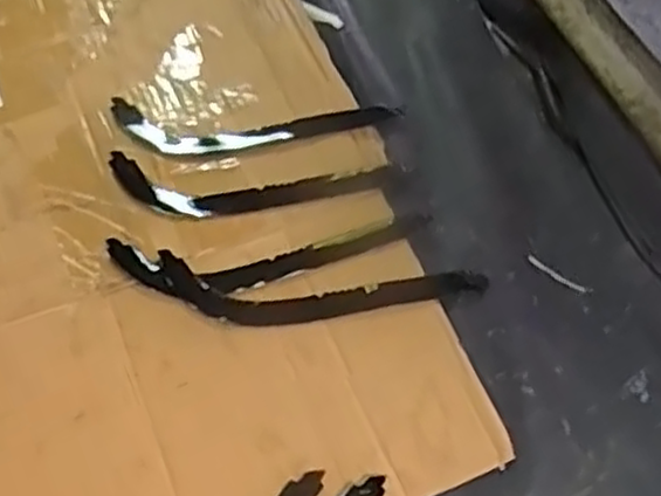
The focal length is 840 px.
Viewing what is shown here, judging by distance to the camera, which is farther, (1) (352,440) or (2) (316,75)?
(2) (316,75)

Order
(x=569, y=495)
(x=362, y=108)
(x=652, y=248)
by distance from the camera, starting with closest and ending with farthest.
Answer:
1. (x=569, y=495)
2. (x=652, y=248)
3. (x=362, y=108)

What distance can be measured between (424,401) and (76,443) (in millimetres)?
213

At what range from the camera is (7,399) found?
52.0cm

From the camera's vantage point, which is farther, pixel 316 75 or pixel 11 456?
pixel 316 75

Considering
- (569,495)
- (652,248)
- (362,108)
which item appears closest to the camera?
(569,495)

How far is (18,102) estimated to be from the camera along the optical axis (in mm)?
643

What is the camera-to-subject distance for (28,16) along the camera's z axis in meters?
0.682

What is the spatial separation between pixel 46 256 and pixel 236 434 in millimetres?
183

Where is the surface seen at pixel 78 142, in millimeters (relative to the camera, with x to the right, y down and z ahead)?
(-186, -78, 617)

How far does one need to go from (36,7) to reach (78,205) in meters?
0.199

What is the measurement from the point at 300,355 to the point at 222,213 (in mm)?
121

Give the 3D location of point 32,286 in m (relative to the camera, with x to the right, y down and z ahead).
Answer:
(-0.199, 0.025, 0.558)

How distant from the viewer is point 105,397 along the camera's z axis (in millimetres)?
519

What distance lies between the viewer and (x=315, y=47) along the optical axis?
2.150ft

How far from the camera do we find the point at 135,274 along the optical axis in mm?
566

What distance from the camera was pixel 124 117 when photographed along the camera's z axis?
2.065ft

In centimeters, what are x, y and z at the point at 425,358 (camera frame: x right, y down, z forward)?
(5.9, 6.8, 52.0)

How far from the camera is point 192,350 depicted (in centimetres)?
53.4

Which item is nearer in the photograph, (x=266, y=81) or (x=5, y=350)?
(x=5, y=350)

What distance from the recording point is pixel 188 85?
0.638m

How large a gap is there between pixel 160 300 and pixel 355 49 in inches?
10.02

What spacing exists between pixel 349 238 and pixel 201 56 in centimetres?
19.8
